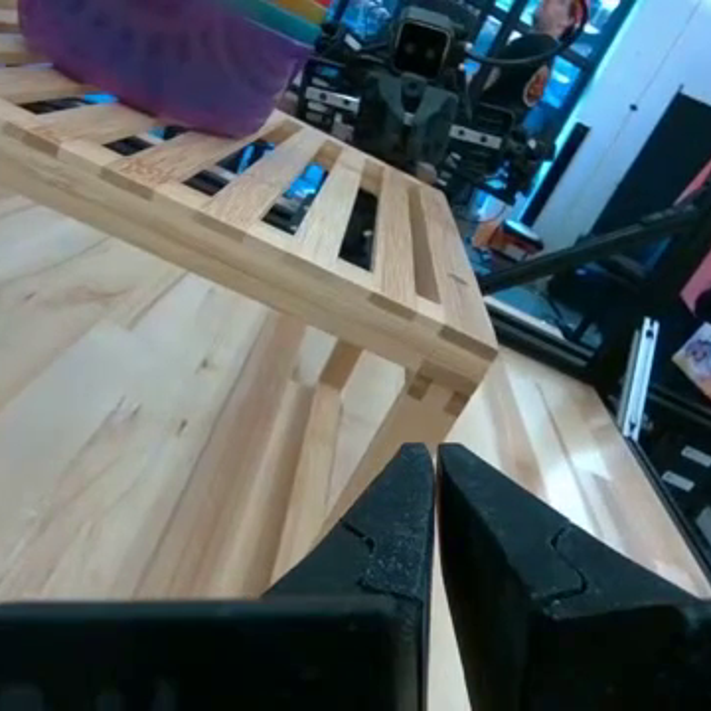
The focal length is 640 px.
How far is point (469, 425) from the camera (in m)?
0.557
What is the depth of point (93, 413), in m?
0.346
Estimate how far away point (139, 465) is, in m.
0.328
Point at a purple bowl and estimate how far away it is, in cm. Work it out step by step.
Position in the image: (164, 58)
Opposite edges: (56, 69), (301, 69)
Apparent size = 301 - 56 = 245 px
Actual size ≈ 9.2 cm
Distance = focal length · actual size / apparent size = 640 · 9.2 / 245 = 24.0 cm
